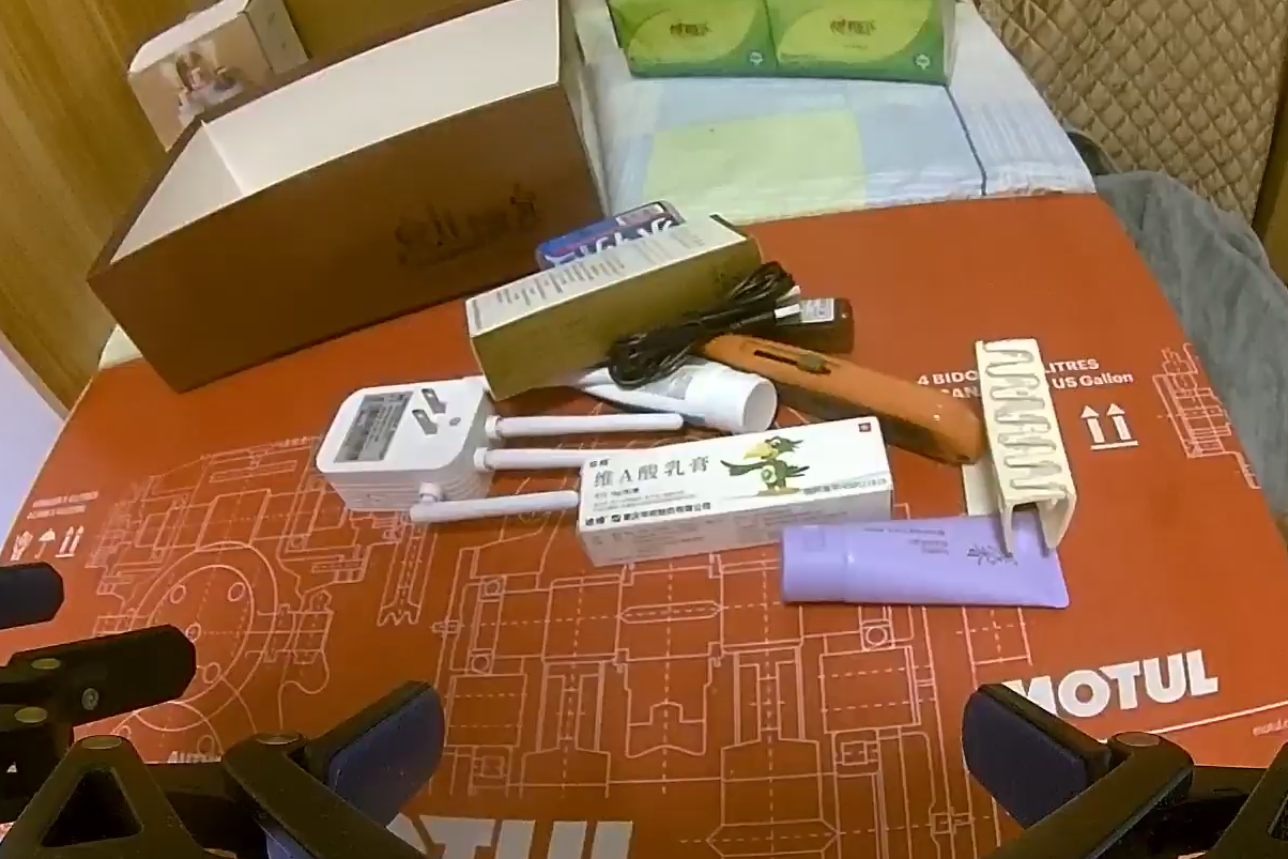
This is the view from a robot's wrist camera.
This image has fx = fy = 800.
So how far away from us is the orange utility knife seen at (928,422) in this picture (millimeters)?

~314 mm

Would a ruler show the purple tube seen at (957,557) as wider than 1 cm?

yes

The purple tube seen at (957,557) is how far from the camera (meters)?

~0.286 m

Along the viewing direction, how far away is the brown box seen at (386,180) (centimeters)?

~39.7 cm

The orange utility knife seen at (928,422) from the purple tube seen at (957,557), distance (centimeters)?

~6.0 cm

